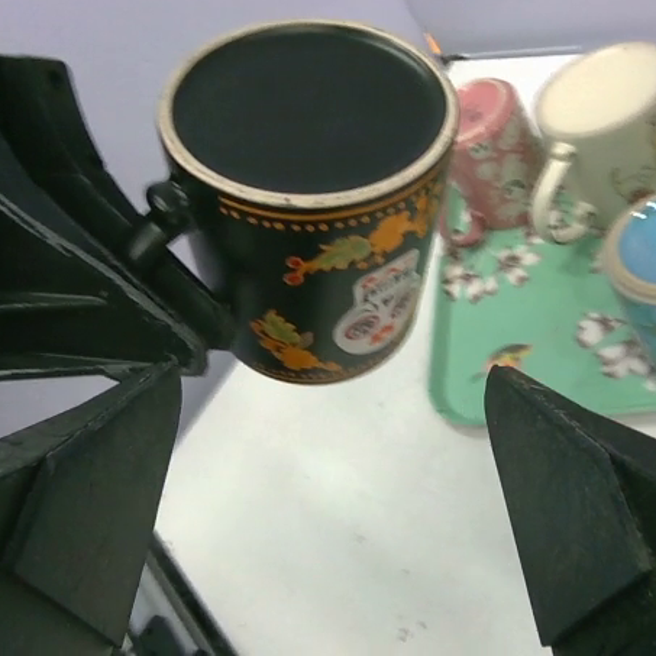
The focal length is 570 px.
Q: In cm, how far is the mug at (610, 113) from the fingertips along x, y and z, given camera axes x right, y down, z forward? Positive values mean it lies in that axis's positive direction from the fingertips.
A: [19.5, -15.8, 25.9]
